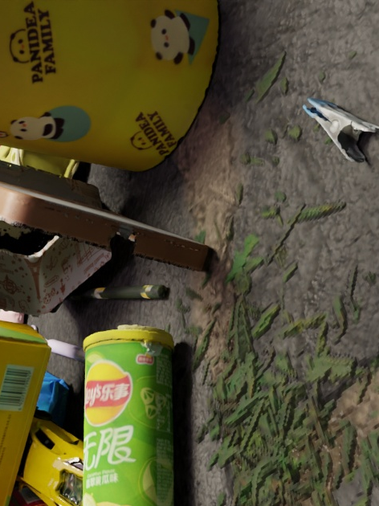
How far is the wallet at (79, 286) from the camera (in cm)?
76.6
